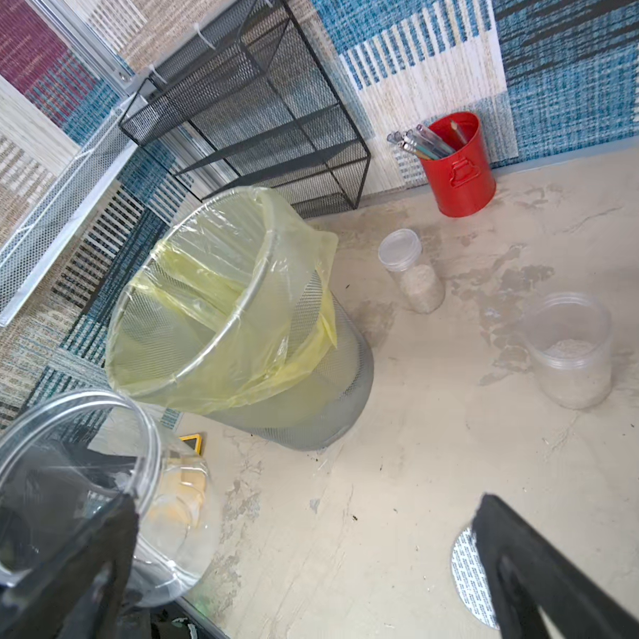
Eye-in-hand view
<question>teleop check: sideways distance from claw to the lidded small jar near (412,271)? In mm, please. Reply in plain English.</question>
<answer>136 millimeters right, more or less.</answer>
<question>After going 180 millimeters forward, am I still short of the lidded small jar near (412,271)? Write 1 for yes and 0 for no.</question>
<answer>1</answer>
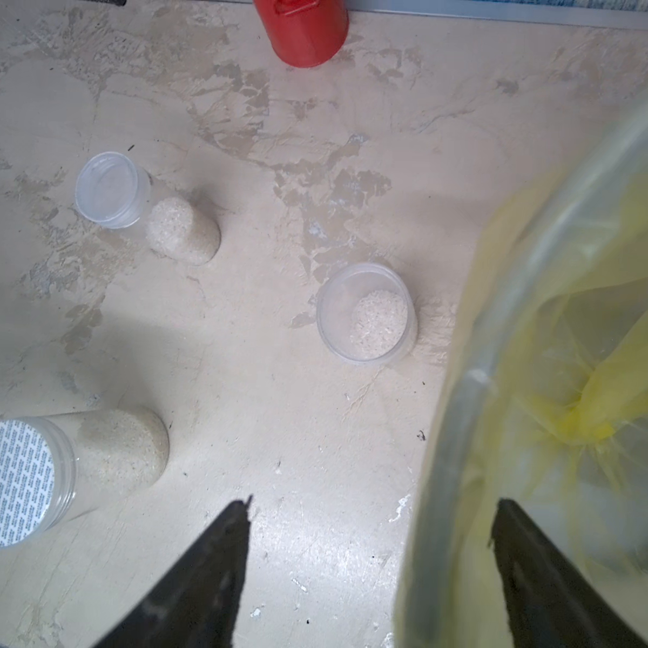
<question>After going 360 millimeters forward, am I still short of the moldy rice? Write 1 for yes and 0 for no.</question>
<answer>0</answer>
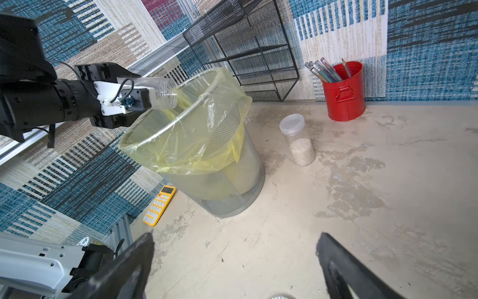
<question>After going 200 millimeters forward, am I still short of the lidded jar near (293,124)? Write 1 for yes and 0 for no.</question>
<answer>1</answer>
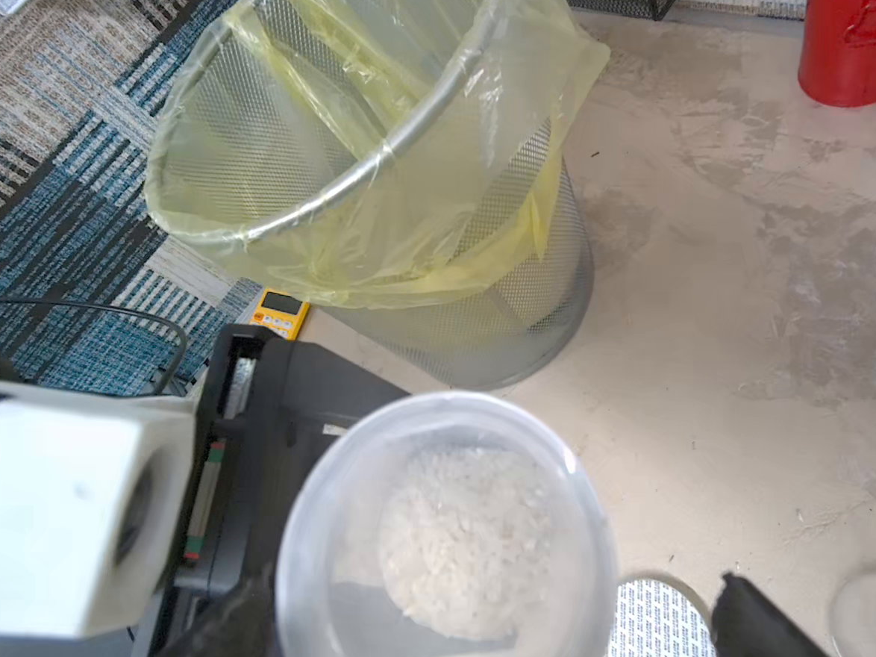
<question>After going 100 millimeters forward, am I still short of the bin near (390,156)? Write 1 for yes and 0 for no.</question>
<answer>1</answer>
